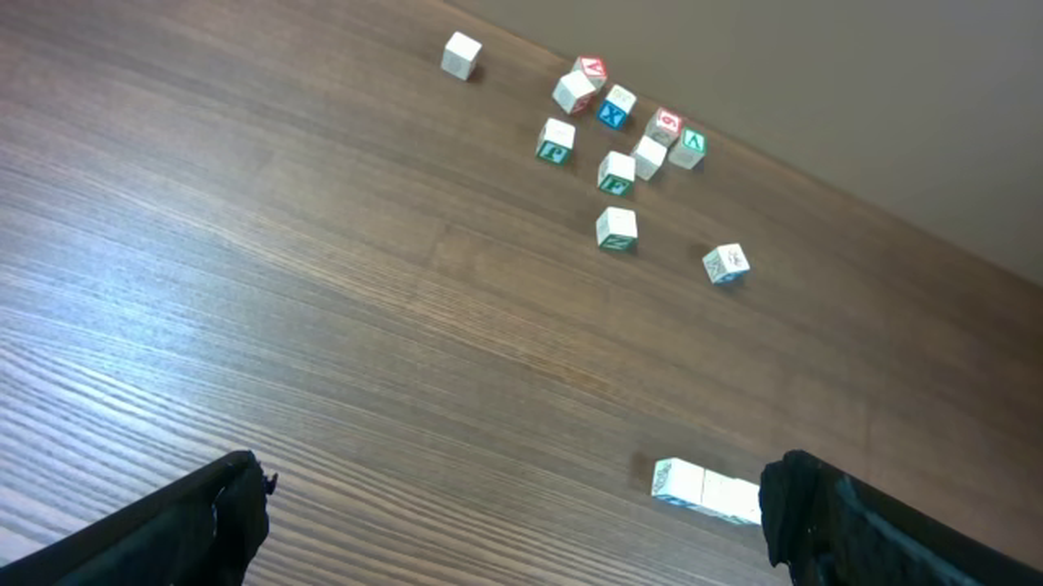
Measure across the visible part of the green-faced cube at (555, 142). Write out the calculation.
Physical size ≈ 4.1 cm
Edges: (549, 161), (562, 123)
Apparent size = √((562 − 549)² + (161 − 123)²) = 40 px
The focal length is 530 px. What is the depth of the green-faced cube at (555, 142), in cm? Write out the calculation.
Distance from the camera = focal length × physical size ÷ apparent size = 530 × 4.1 ÷ 40 = 54.3 cm
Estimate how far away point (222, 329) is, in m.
0.397
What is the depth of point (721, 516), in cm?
45.0
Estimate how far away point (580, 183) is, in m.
0.567
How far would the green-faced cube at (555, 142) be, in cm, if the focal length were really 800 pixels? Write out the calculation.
Distance from the camera = focal length × physical size ÷ apparent size = 800 × 4.1 ÷ 40 = 82.0 cm
